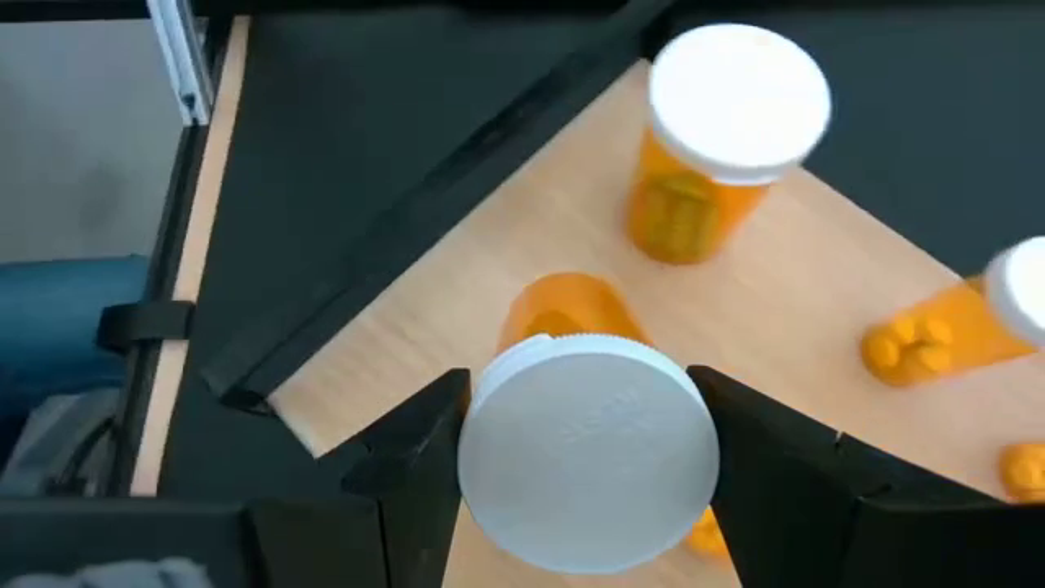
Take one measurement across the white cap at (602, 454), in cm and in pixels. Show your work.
Physical size ≈ 4.3 cm
Opposite edges: (459, 454), (717, 454)
Apparent size = 717 - 459 = 258 px
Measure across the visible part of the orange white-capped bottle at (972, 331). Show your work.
Physical size ≈ 2.1 cm
Opposite edges: (947, 287), (990, 363)
Apparent size = sqrt((990 - 947)^2 + (363 - 287)^2) = 87 px
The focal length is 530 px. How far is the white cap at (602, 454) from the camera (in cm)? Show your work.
Distance = focal length * physical size / apparent size = 530 * 4.3 / 258 = 8.8 cm
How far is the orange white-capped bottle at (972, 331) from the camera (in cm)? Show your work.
Distance = focal length * physical size / apparent size = 530 * 2.1 / 87 = 12.8 cm
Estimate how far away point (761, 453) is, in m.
0.076
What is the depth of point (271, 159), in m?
0.379
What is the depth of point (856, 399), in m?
0.169
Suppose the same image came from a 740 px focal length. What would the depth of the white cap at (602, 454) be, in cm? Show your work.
Distance = focal length * physical size / apparent size = 740 * 4.3 / 258 = 12.3 cm
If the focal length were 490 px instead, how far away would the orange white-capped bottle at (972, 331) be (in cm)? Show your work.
Distance = focal length * physical size / apparent size = 490 * 2.1 / 87 = 11.8 cm
